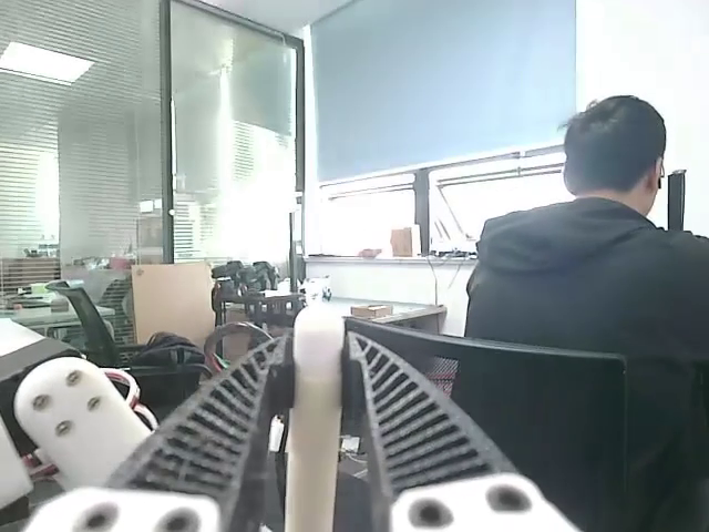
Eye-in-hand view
Question: Work out how far the spot at pixel (43,146) is from the spot at pixel (357,274).
a. 1.18 m
b. 1.81 m
Answer: b. 1.81 m

Question: Work out how far the spot at pixel (492,21) is from the spot at pixel (291,193).
a. 3.10 m
b. 0.79 m
c. 0.40 m
d. 1.57 m
Answer: d. 1.57 m

Question: Work out how far the spot at pixel (285,122) is from the spot at pixel (115,134).
a. 1.69 m
b. 2.60 m
c. 0.71 m
d. 1.10 m
Answer: d. 1.10 m

Question: Let me know the depth of the spot at pixel (357,274).
a. 2.24 m
b. 3.17 m
Answer: b. 3.17 m

Question: Between the spot at pixel (115,134) and the spot at pixel (285,122), what's closest to the camera?
a. the spot at pixel (115,134)
b. the spot at pixel (285,122)
Answer: a. the spot at pixel (115,134)

